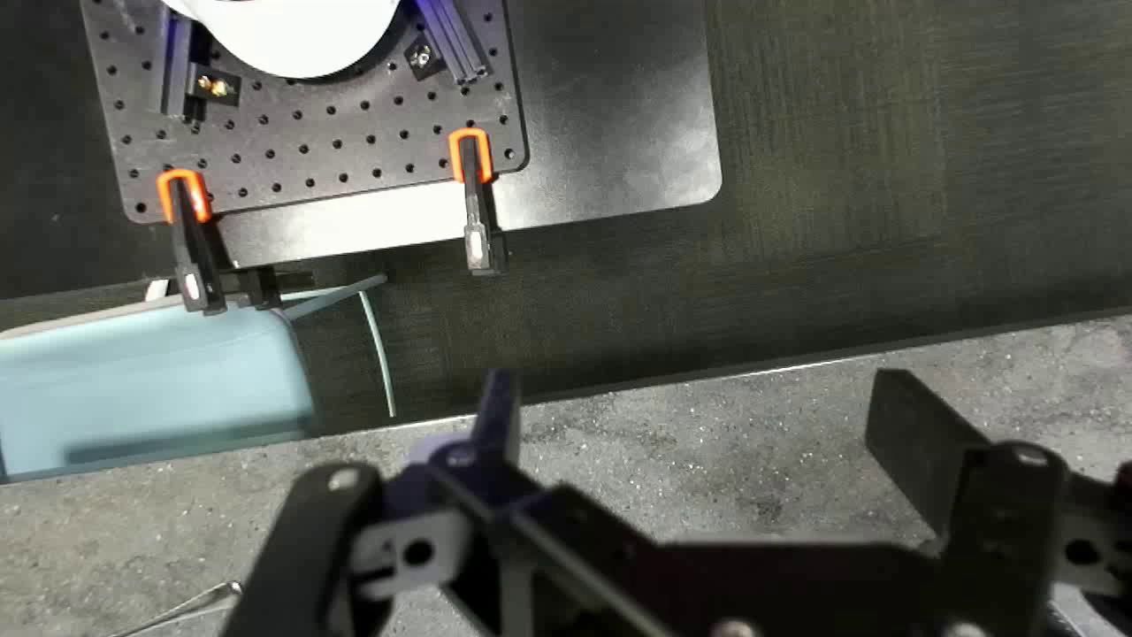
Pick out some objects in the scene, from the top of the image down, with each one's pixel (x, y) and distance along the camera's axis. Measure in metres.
black perforated metal plate: [379, 126], 0.476 m
orange black clamp: [469, 148], 0.469 m
orange black clamp: [201, 257], 0.468 m
light blue plastic bin: [160, 379], 0.807 m
metal wire utensil: [222, 596], 0.521 m

